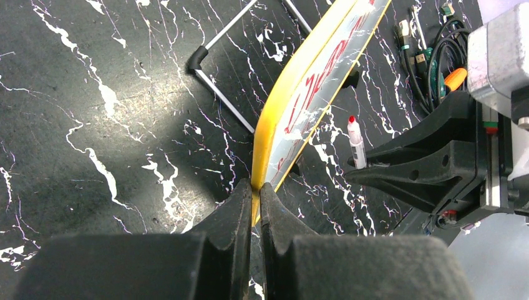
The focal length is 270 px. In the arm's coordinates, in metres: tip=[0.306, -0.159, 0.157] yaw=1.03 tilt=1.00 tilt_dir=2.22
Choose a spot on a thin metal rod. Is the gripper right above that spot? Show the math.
Thin metal rod: at (201, 74)
Where the gripper would land: (187, 172)
Gap right in the image ≈ 0.011 m
Gap up in the image ≈ 0.099 m
Image right, in the arm's axes = (cos(yaw), sin(yaw)) = (cos(1.03), sin(1.03)) = (0.515, 0.857)
Image up, in the arm's axes = (-sin(yaw), cos(yaw)) = (-0.857, 0.515)
Move = gap right × image right + gap up × image up = 0.011 × (0.515, 0.857) + 0.099 × (-0.857, 0.515) = (-0.079, 0.060) m
New position = tip + move = (0.306, -0.159) + (-0.079, 0.060) = (0.227, -0.099) m
Length of the move = √((-0.079)² + 0.060²) = 0.099 m
Lined up (within 0.02 m)? 0.099 ≥ 0.02, so no
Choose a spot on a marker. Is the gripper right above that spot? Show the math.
Marker: at (353, 126)
Where the gripper would land: (187, 172)
Gap right in the image ≈ 0.086 m
Gap up in the image ≈ 0.038 m
Image right, in the arm's axes = (cos(yaw), sin(yaw)) = (cos(1.03), sin(1.03)) = (0.515, 0.857)
Image up, in the arm's axes = (-sin(yaw), cos(yaw)) = (-0.857, 0.515)
Move = gap right × image right + gap up × image up = 0.086 × (0.515, 0.857) + 0.038 × (-0.857, 0.515) = (0.012, 0.093) m
New position = tip + move = (0.306, -0.159) + (0.012, 0.093) = (0.318, -0.066) m
Length of the move = √(0.012² + 0.093²) = 0.094 m
Lined up (within 0.02 m)? 0.094 ≥ 0.02, so no
